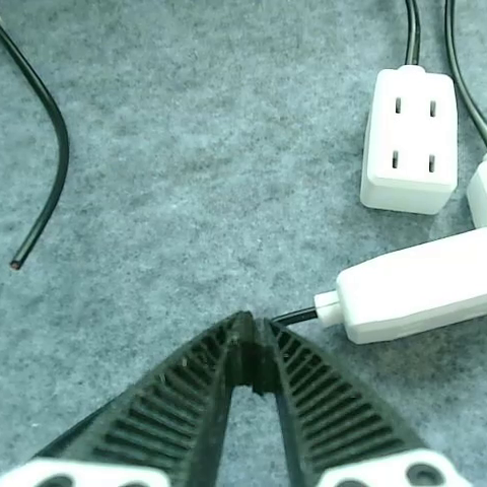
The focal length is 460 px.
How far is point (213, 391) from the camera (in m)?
0.10
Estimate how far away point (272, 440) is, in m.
0.14
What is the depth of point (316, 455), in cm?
8.0
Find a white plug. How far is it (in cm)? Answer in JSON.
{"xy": [409, 175], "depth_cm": 14.9}
